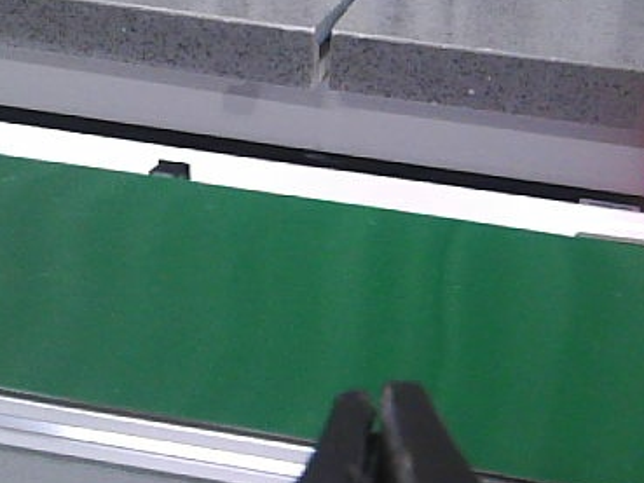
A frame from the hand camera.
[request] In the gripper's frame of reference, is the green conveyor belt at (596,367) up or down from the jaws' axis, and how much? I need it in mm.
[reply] 81 millimetres down
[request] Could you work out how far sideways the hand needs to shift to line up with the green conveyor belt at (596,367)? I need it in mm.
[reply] 73 millimetres to the right
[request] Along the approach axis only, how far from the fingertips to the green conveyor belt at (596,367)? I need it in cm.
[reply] 16.4 centimetres
